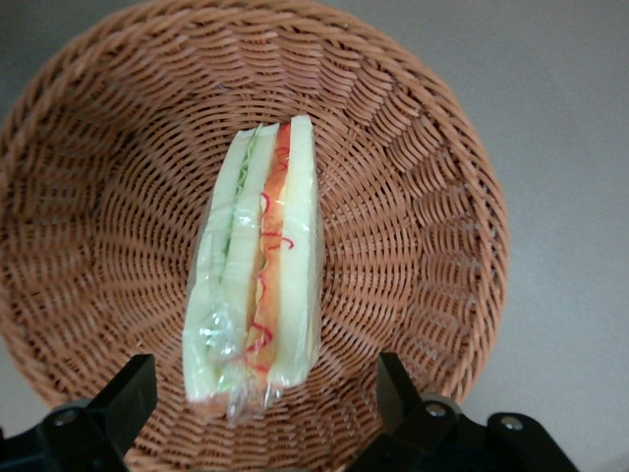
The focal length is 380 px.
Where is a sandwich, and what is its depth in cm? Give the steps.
Location: (258, 261)
Opposite edges: (192, 267), (319, 270)
Apparent size = √((319 − 192)² + (270 − 267)²) = 127 px
Actual size ≈ 5.5 cm
Depth = focal length × actual size ÷ apparent size = 380 × 5.5 ÷ 127 = 16.5 cm
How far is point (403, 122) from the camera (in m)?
0.208
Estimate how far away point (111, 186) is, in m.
0.244
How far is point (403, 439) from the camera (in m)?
0.097
